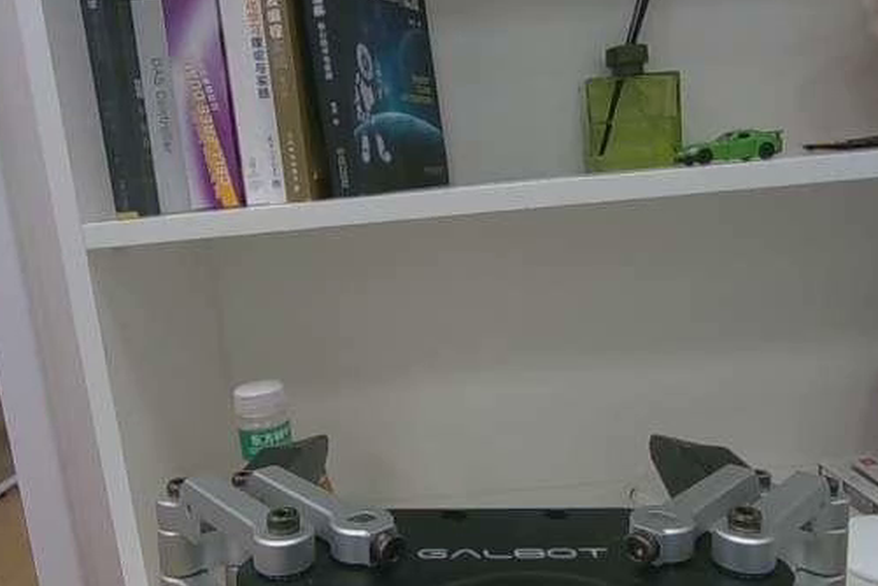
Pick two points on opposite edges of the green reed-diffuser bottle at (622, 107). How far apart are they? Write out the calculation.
Actual span ≈ 8.9 cm
Endpoints: (586, 107), (680, 107)
Span in the image = 680 - 586 = 94 px
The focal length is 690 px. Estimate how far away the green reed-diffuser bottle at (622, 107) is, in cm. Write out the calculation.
Depth = focal length × actual span / span in the image = 690 × 8.9 / 94 = 65.3 cm
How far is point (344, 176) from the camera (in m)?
0.524
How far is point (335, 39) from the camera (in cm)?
51.3
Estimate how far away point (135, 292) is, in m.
0.555
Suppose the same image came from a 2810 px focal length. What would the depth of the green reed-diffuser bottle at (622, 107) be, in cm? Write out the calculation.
Depth = focal length × actual span / span in the image = 2810 × 8.9 / 94 = 266.1 cm
